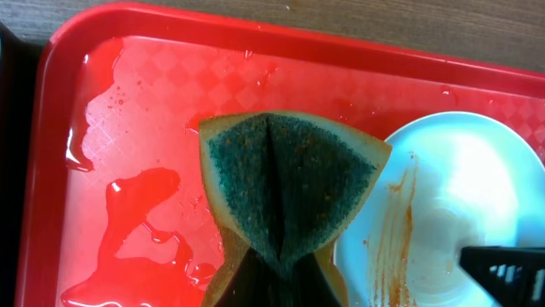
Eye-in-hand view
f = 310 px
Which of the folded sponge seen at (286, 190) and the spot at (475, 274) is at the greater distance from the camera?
the spot at (475, 274)
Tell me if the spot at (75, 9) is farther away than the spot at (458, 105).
no
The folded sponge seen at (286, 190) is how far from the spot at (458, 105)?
about 0.215 m
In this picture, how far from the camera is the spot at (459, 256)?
about 0.227 m
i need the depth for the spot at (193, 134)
about 0.197 m
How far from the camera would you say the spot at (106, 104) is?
about 0.188 m
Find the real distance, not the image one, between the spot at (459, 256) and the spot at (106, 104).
about 0.269 m
